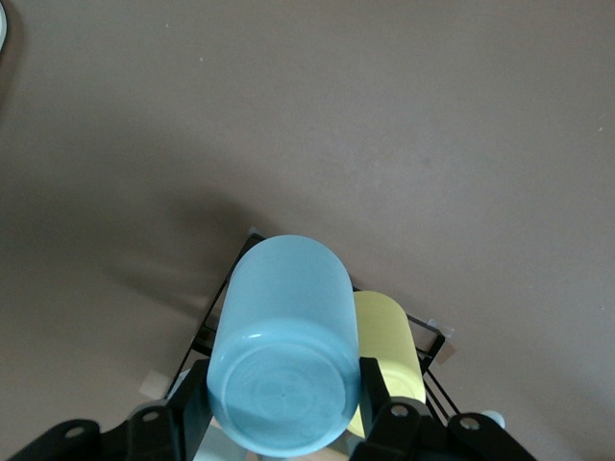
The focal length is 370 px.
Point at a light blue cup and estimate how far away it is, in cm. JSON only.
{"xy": [284, 378], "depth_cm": 13.5}
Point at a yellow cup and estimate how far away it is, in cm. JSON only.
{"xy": [385, 335], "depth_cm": 25.2}
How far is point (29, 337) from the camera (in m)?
0.368
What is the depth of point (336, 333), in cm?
13.9
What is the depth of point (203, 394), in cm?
13.9
